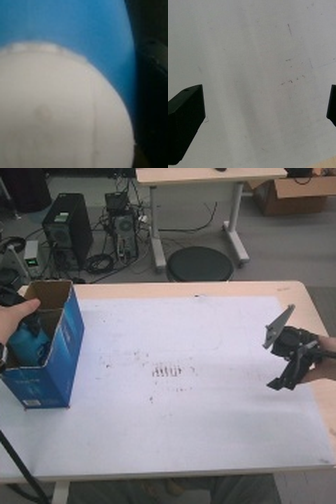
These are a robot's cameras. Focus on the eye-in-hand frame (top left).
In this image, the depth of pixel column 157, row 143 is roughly 93 mm.
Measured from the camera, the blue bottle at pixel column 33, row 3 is 72 mm away.
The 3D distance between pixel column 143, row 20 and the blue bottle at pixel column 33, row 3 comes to 79 mm.
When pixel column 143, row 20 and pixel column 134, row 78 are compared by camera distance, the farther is pixel column 143, row 20.
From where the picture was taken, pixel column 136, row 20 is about 150 mm away.
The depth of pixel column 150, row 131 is 96 mm.
